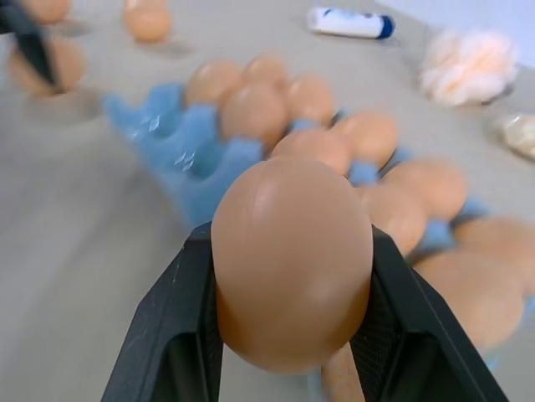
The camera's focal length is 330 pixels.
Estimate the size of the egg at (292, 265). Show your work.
Actual span: about 4.6 cm
Edge pixels: (292, 159), (292, 373)
Span in pixels = 373 - 159 = 214 px
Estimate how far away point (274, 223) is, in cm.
6.5
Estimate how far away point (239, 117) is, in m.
0.21
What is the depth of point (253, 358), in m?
0.07
